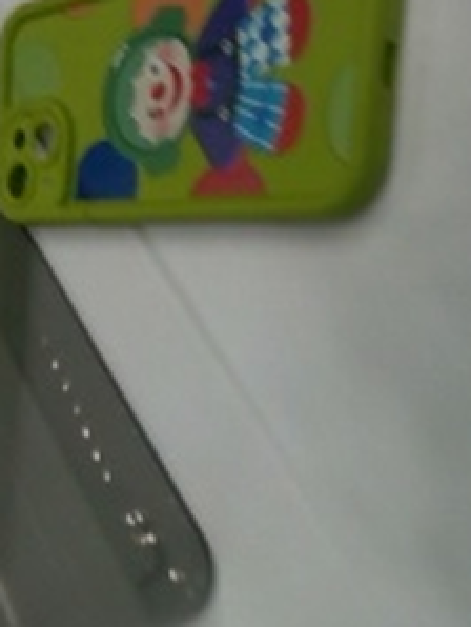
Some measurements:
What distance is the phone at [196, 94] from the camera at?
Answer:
~23.2 cm
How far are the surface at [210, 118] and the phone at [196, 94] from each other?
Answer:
~0.9 cm
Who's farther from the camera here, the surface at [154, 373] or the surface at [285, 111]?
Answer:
the surface at [154, 373]
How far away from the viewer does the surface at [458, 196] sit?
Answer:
~19.5 cm
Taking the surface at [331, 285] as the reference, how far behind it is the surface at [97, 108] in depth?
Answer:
~4.1 cm
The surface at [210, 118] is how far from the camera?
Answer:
~22.9 cm
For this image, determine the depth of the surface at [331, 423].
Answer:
~21.3 cm
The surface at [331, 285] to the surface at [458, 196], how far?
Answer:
~4.1 cm
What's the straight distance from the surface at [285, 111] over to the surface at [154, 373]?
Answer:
~9.3 cm
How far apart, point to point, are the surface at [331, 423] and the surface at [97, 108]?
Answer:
~12.7 cm
